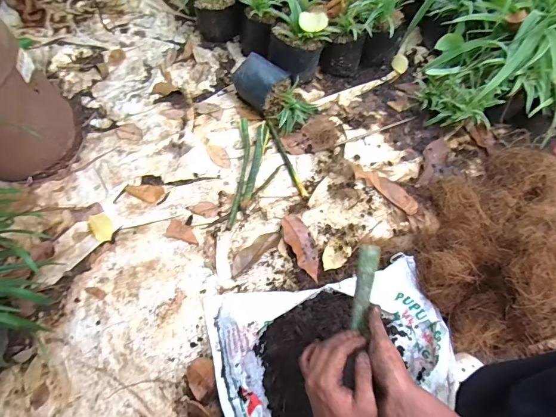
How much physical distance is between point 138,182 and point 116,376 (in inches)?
16.00

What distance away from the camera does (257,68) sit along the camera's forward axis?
2.876 feet

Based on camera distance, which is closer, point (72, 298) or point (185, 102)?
point (72, 298)

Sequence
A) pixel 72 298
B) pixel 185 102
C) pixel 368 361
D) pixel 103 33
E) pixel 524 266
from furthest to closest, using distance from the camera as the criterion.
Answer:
1. pixel 103 33
2. pixel 185 102
3. pixel 72 298
4. pixel 524 266
5. pixel 368 361

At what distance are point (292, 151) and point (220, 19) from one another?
44.1 cm

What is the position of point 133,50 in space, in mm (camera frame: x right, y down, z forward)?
(-420, -460, 1008)

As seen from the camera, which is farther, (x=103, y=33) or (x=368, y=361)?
(x=103, y=33)

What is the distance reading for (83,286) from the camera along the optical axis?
710 millimetres

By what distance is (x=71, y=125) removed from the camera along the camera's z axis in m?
0.852

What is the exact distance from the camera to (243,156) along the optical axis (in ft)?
2.855

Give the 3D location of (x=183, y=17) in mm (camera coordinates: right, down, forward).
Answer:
(-290, -587, 1067)

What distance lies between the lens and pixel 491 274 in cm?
65.2

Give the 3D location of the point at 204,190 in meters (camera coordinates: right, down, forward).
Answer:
(-0.170, -0.041, 0.802)

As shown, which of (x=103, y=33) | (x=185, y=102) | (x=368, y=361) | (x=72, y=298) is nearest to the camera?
(x=368, y=361)

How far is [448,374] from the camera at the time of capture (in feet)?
2.052

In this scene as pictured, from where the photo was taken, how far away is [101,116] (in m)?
0.909

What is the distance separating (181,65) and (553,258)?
97.7 centimetres

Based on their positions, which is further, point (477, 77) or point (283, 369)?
point (477, 77)

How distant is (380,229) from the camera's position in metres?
0.788

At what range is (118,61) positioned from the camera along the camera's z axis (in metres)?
0.993

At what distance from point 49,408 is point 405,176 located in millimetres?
886

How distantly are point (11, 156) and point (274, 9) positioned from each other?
73.5cm

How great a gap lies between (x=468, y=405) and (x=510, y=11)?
87.8 cm
